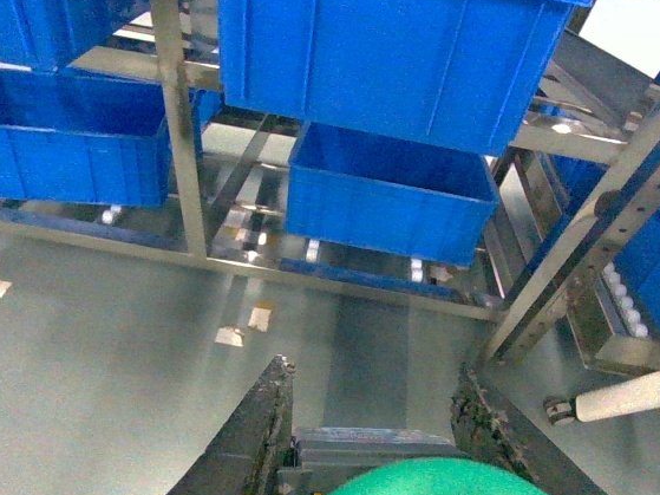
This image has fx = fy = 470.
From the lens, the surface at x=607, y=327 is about 84 centimetres away.
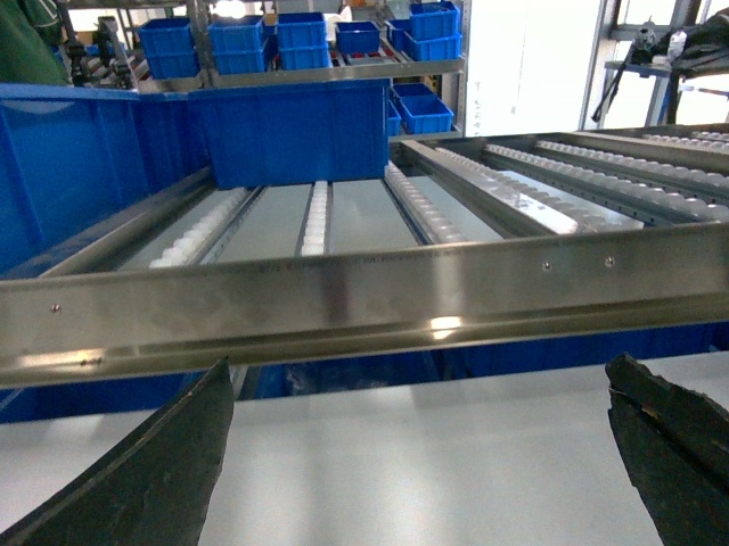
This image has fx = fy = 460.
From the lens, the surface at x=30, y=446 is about 43 centimetres away.
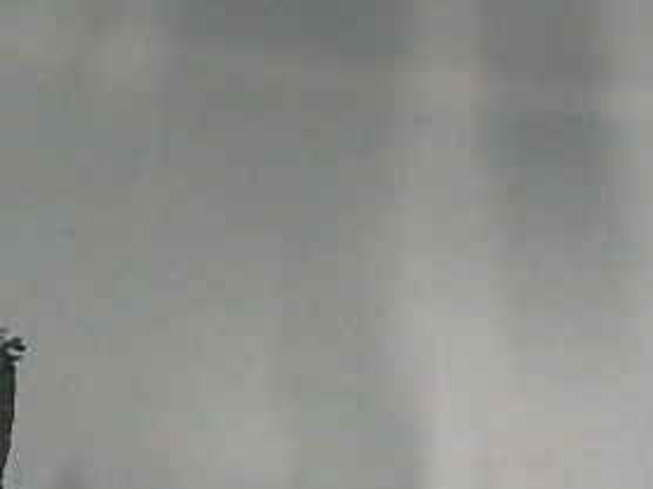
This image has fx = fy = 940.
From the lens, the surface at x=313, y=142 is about 24 centimetres away.
